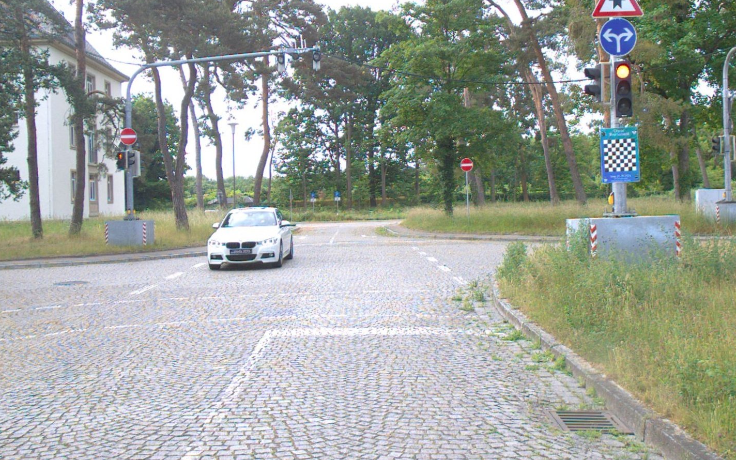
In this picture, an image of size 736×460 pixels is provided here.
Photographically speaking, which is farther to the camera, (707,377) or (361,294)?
(361,294)

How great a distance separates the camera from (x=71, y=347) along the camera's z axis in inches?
400

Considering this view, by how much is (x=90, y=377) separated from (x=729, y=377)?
18.6 ft

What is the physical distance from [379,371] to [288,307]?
16.6 ft

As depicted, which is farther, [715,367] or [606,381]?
[606,381]

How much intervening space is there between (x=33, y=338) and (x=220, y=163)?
5532 centimetres

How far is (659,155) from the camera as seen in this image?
42294mm

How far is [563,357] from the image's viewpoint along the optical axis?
8.28 metres

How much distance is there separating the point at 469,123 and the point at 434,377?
112ft

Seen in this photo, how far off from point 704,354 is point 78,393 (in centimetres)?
517

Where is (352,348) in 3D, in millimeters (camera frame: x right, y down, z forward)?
(-166, 1220, 9125)

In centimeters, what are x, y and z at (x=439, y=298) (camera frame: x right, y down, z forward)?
(115, 105, 1353)

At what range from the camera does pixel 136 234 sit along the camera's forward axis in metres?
29.9

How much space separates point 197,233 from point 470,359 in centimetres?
2882

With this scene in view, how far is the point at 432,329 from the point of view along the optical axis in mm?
10324

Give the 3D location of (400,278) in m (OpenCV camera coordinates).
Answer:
(0.66, 0.94, 17.02)

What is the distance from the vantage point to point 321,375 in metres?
7.60

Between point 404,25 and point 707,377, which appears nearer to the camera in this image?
point 707,377

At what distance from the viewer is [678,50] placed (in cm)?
3881

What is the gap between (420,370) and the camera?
25.5ft

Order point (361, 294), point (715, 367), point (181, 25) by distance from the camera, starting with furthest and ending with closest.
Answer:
1. point (181, 25)
2. point (361, 294)
3. point (715, 367)

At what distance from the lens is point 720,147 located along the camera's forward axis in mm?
31084

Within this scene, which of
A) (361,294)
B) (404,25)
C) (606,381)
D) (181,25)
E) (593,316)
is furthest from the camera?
(404,25)
